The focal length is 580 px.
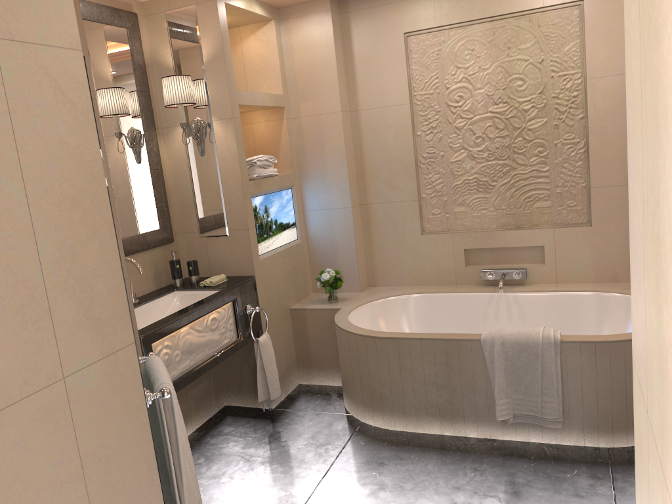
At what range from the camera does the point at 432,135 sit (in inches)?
151

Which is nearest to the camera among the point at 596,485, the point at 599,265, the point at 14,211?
the point at 14,211

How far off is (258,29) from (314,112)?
65cm

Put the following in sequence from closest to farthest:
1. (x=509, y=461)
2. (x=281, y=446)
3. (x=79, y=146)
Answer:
(x=79, y=146), (x=509, y=461), (x=281, y=446)

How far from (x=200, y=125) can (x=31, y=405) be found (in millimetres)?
2537

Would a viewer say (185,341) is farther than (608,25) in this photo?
No

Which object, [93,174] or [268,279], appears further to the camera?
[268,279]

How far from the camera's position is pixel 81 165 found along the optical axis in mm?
1189

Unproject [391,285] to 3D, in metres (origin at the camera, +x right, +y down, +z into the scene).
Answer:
(0.39, 0.24, 4.14)

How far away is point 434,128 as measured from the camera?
3.83 meters

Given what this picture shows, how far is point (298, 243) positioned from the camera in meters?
4.03

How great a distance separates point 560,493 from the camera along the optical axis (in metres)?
2.47

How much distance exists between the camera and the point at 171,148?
350 cm

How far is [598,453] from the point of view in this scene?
8.96 ft

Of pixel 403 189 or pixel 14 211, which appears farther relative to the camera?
pixel 403 189

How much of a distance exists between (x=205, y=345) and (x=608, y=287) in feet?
7.85

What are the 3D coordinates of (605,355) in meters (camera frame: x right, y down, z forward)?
(1.25, 0.48, 2.69)

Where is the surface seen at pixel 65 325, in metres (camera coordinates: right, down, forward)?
(-0.53, 0.14, 1.14)

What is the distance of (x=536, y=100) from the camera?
3573mm

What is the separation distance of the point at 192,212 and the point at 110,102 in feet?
2.57

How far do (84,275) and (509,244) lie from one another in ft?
10.1

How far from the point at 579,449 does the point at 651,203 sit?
8.24ft

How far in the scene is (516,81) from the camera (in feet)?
11.8
